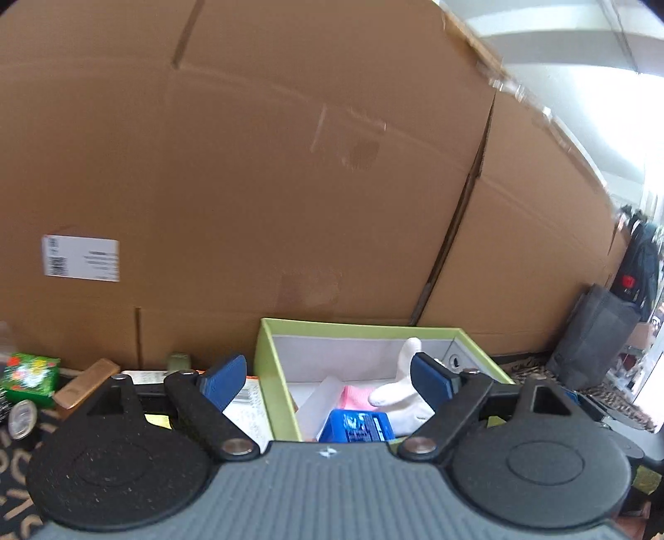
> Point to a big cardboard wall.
(249, 166)
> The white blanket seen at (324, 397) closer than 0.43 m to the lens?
Not in view.
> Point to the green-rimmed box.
(265, 365)
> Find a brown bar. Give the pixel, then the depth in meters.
(83, 382), 0.208 m
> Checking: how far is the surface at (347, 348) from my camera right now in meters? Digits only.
0.359
